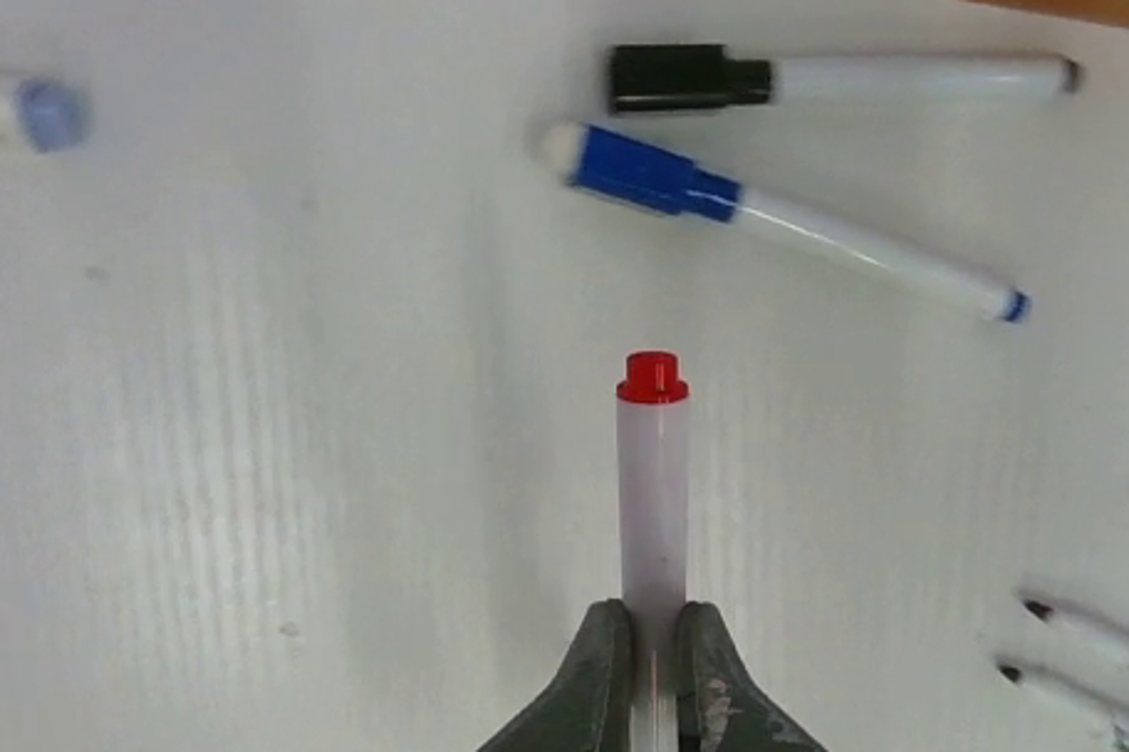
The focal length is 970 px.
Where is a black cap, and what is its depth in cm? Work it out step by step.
Position in the image: (669, 80)
Edges: (607, 79), (771, 79)
Span in the image = 771 - 607 = 164 px
Real span ~ 3.3 cm
Depth = focal length * real span / span in the image = 970 * 3.3 / 164 = 19.5 cm
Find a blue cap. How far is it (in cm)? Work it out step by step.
Position in the image: (48, 107)
Edges: (51, 82), (51, 149)
Span in the image = 149 - 82 = 67 px
Real span ~ 1.2 cm
Depth = focal length * real span / span in the image = 970 * 1.2 / 67 = 17.4 cm
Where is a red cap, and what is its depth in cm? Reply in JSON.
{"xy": [652, 379], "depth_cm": 12.6}
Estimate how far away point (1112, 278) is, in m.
0.229
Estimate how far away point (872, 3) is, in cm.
20.4
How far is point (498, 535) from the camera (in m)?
0.213
